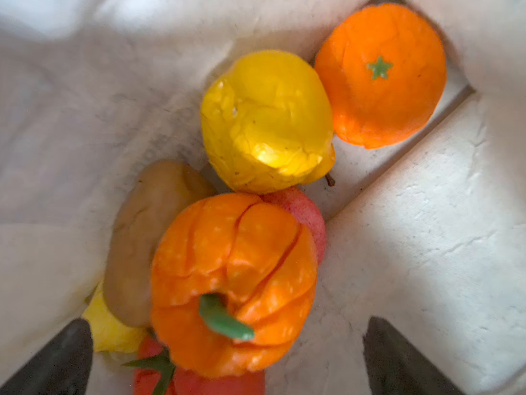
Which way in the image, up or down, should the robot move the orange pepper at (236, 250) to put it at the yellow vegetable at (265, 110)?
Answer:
up
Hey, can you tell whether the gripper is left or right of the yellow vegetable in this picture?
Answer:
left
